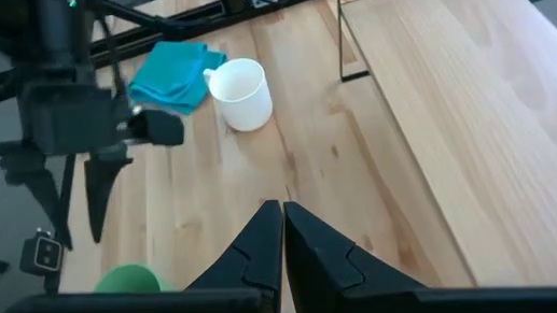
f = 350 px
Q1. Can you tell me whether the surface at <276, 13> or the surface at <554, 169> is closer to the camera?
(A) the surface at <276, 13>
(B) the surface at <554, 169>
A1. B

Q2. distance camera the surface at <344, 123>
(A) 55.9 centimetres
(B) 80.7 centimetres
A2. A

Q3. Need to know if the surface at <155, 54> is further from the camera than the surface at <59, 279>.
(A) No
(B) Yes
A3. B

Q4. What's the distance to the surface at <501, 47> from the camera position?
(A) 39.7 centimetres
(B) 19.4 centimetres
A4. A

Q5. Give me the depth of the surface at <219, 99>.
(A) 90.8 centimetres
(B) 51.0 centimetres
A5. B

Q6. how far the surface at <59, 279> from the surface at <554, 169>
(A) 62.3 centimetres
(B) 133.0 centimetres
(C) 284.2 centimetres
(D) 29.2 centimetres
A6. A

